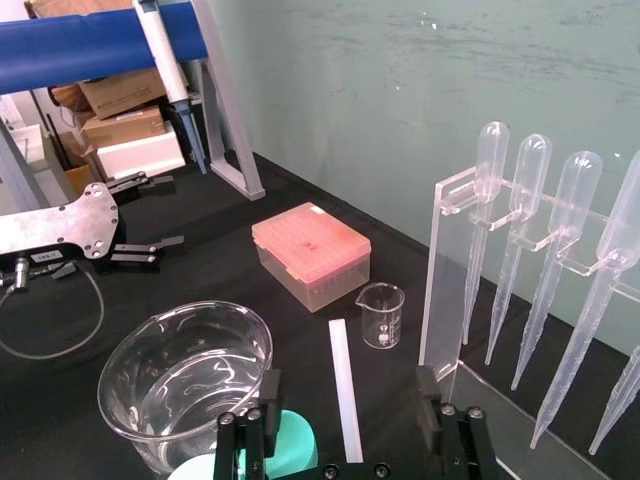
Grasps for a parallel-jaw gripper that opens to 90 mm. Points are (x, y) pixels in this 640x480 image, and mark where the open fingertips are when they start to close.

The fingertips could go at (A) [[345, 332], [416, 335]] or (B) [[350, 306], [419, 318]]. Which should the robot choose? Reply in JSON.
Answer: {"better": "B", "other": "blocked"}

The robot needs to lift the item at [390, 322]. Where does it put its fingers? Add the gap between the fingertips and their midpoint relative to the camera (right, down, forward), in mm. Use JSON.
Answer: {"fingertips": [[346, 319], [415, 320]], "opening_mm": 63, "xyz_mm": [52, 68, 364]}

